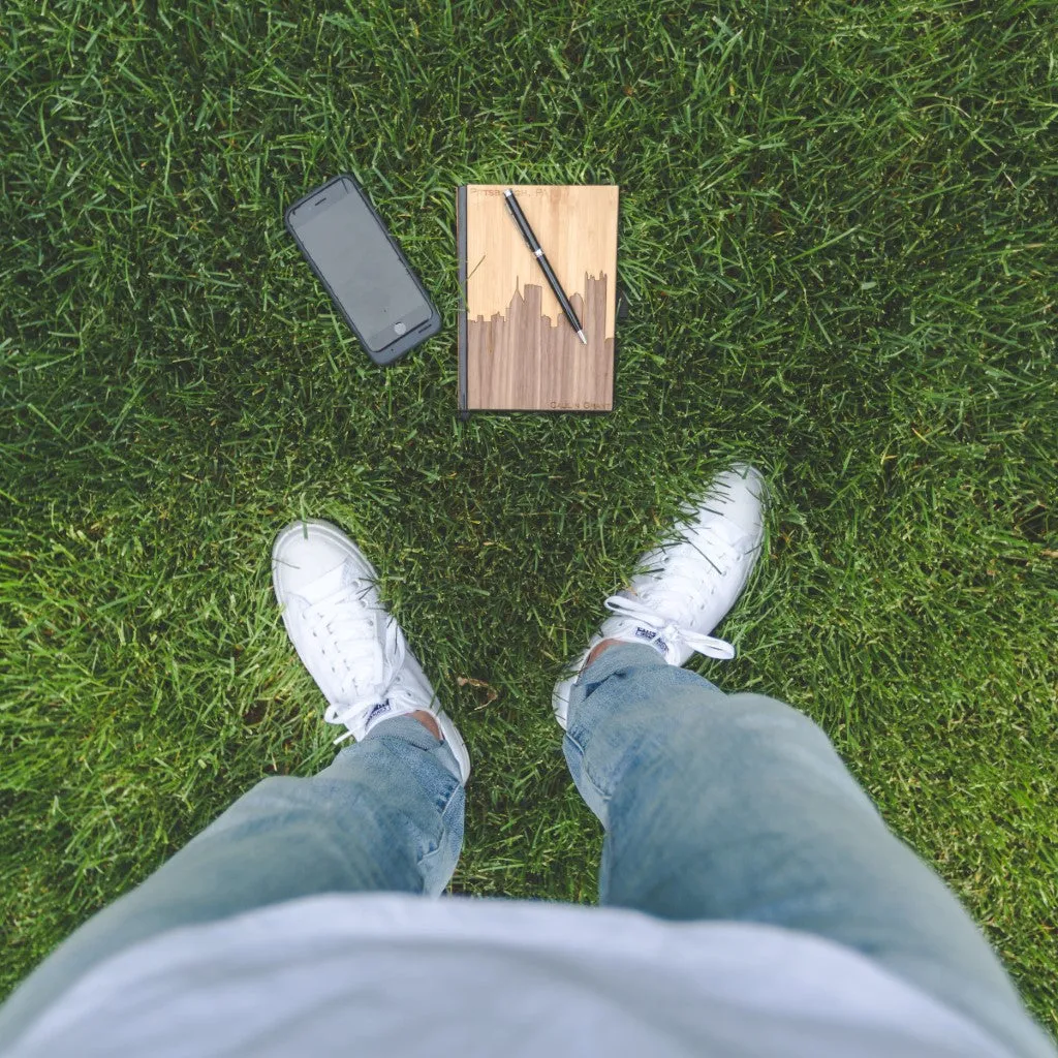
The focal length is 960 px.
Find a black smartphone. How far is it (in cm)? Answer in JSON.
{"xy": [362, 269], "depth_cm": 83.0}
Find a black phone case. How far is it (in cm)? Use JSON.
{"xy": [402, 340], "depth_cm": 83.5}
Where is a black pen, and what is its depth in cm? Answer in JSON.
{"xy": [542, 261], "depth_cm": 81.2}
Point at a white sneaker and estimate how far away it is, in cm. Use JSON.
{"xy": [350, 634], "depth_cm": 85.9}
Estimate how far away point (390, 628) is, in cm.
87.3
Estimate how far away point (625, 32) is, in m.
0.822
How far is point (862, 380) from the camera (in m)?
0.857
